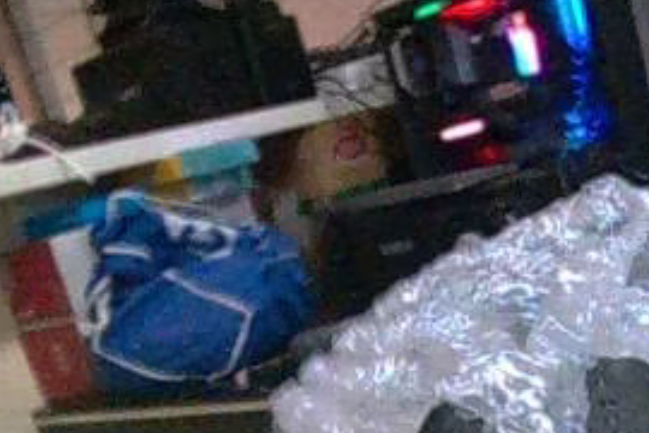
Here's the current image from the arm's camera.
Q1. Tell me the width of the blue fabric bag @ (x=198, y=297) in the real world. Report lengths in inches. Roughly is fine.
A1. 10

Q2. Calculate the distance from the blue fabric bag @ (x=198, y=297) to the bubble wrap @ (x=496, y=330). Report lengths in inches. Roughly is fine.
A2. 40

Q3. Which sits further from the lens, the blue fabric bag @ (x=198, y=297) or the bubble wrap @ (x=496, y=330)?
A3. blue fabric bag

